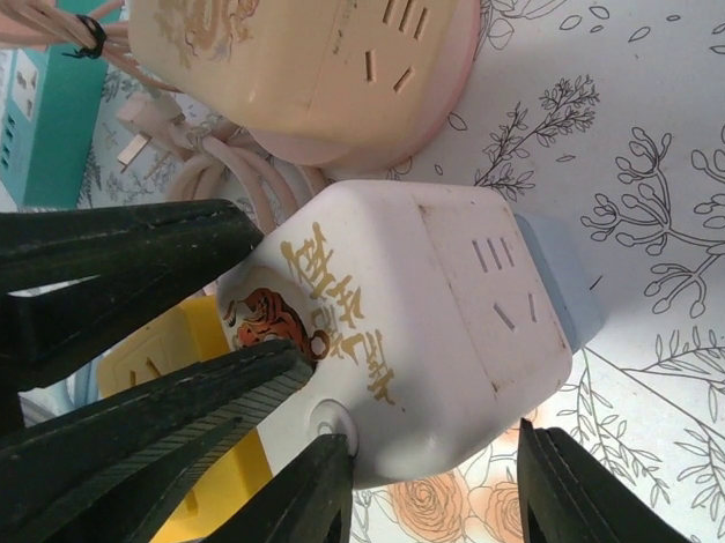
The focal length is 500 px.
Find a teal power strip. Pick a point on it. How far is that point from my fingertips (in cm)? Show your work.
Where the fingertips would meet: pixel (445, 458), depth ≈ 9.5 cm
Teal power strip: pixel (57, 81), depth ≈ 29.3 cm
Forward = object depth − fingertip depth = 29.3 − 9.5 = 19.8 cm
Right of the fingertips ≈ -22.8 cm
Down from the fingertips ≈ -15.3 cm
Total distance = √(forward² + right² + down²) = √(19.8² + (-22.8)² + (-15.3)²) = 33.9 cm
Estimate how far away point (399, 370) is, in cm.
8.5
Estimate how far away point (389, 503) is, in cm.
20.8
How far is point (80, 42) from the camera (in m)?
0.172
